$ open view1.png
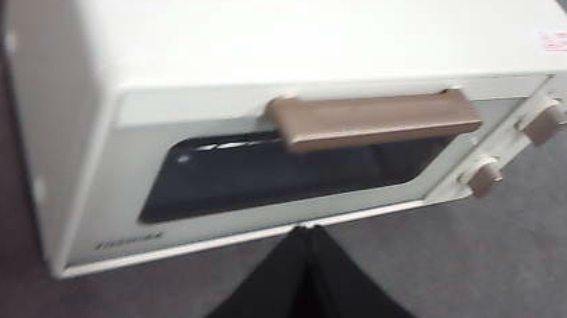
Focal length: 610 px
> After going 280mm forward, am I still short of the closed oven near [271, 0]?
No.
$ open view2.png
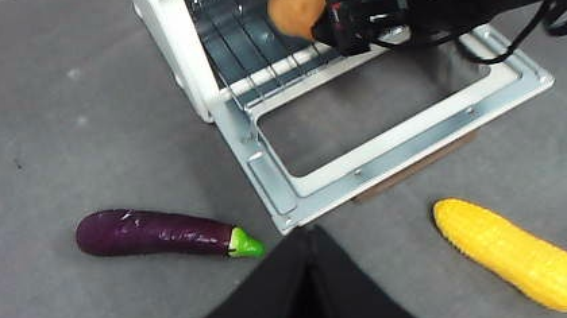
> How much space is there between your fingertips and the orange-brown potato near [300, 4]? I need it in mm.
430mm.
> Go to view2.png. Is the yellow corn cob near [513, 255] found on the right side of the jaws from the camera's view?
Yes.
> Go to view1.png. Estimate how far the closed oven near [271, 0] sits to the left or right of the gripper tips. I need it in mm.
20mm left.
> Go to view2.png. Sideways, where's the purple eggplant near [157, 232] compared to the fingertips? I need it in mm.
133mm left.
